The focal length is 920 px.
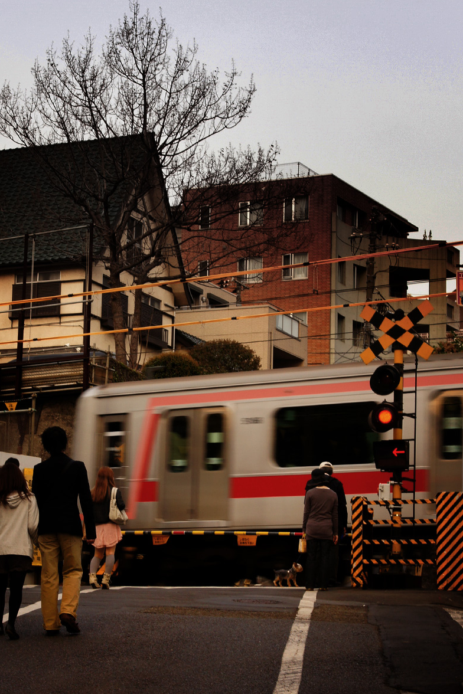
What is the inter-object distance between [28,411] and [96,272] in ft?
23.7

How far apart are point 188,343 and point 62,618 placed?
32947 mm

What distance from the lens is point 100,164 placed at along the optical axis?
29598mm

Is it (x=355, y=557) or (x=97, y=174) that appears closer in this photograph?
(x=355, y=557)

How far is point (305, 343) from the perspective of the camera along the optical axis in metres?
47.5

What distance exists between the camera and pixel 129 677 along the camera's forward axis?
624 centimetres

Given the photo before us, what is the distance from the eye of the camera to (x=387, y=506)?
12333 mm

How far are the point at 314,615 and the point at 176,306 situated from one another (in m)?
30.2

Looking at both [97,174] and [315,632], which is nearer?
[315,632]

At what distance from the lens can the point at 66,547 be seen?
793 centimetres

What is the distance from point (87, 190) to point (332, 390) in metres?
14.4

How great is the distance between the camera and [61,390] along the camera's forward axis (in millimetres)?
25072

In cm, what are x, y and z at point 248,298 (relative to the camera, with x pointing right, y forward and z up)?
(96, 5237, 274)

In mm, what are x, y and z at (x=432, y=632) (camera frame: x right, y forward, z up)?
(1766, 8092, -2512)

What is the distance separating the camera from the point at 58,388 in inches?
992

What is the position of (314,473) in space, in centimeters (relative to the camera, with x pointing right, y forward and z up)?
(113, 1255, -173)

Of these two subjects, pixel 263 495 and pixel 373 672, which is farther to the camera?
pixel 263 495

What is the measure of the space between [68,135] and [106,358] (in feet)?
21.1

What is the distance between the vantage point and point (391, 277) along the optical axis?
5460 centimetres

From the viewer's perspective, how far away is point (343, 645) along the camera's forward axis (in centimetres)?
747

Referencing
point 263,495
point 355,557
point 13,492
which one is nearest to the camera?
point 13,492

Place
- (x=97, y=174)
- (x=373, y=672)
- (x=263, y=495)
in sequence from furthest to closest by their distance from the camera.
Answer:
(x=97, y=174)
(x=263, y=495)
(x=373, y=672)

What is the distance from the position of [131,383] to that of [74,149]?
54.0ft
